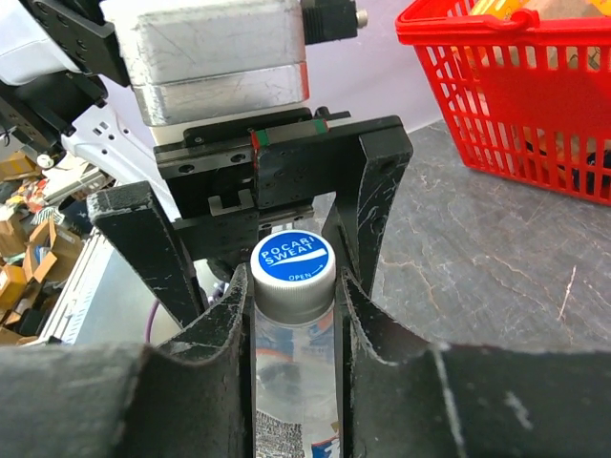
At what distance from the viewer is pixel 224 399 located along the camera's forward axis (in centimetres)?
6.2

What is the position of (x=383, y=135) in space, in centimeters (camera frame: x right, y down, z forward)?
(3.2, -3.8, 14.9)

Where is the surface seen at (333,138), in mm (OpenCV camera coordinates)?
(12, -36, 146)

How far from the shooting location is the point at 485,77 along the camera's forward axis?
0.388 metres

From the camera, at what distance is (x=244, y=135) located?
0.485ft

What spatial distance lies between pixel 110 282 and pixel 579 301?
2.653ft

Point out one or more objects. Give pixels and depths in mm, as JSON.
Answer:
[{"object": "blue cap", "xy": [292, 260], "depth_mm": 129}]

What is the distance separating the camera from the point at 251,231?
201 millimetres

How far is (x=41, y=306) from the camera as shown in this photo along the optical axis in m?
2.336

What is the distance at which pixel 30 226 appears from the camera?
2.834 m

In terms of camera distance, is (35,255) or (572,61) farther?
(35,255)

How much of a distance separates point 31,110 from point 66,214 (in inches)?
110.28

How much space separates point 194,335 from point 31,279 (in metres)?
2.747

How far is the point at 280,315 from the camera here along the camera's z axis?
0.127 m

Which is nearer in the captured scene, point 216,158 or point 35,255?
point 216,158

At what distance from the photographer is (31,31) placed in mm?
264

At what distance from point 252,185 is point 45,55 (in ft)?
0.782

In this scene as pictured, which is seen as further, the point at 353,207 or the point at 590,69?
the point at 590,69
